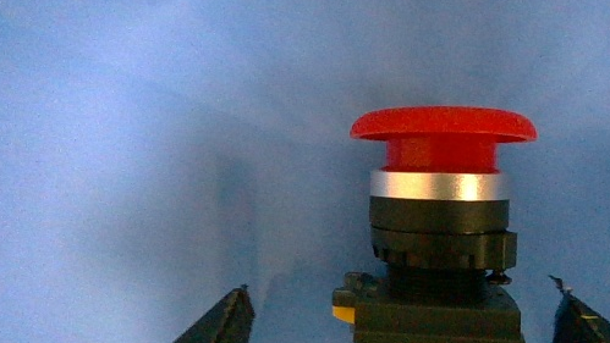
Query: Estimate the sideways and vertical offset of the button at (440, 243) from the gripper's line of sight. Give it in inches. Just the number. Count left and up as positive.
Result: -0.3, +0.6
Query: Looking at this photo, what's the depth of the button at (440, 243), in inches? Just the number.
Result: 3.6
